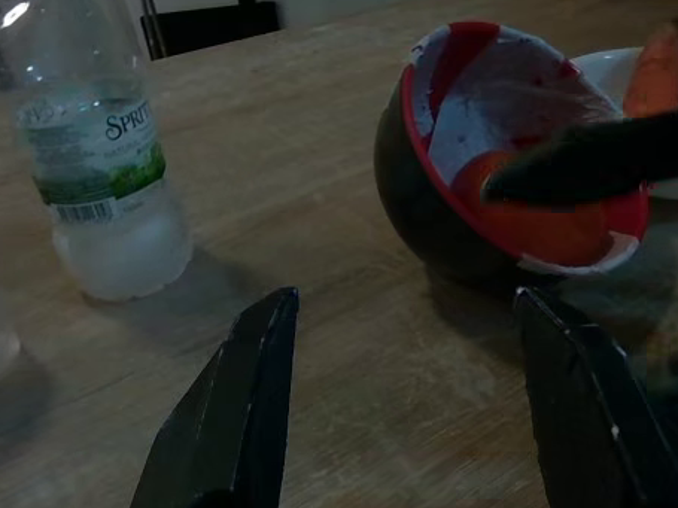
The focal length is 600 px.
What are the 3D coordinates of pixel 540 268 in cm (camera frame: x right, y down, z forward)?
(7.4, 0.6, 21.4)

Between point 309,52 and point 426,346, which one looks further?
point 309,52

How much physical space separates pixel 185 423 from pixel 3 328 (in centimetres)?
22.9

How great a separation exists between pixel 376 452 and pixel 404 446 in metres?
0.010

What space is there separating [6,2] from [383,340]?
19.6 cm

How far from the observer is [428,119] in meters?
0.273

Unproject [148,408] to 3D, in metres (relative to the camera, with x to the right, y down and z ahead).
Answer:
(-0.074, 0.061, 0.235)

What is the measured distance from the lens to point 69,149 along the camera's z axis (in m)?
0.248

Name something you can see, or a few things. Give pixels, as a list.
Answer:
- water bottle (64, 103)

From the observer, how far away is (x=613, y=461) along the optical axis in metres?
0.068

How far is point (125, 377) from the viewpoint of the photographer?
0.250m

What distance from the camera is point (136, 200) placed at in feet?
0.887

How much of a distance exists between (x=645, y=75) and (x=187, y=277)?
0.283 meters

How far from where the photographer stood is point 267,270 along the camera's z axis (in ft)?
0.986

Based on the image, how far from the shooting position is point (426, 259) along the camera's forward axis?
0.247 m

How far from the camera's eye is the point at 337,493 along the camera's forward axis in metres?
0.196

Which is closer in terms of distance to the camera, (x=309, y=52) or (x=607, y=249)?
(x=607, y=249)

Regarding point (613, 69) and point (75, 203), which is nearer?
point (75, 203)
